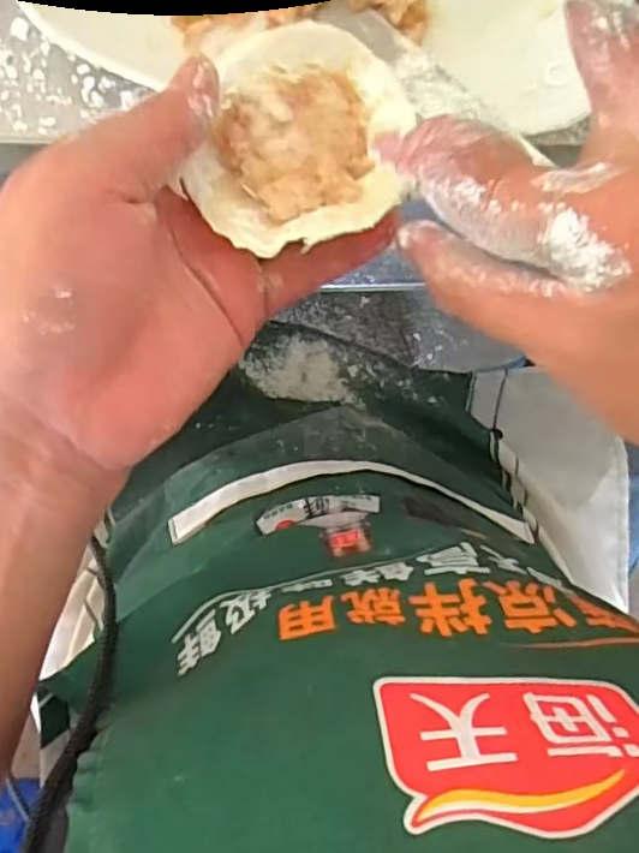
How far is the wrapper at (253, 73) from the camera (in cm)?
20.7
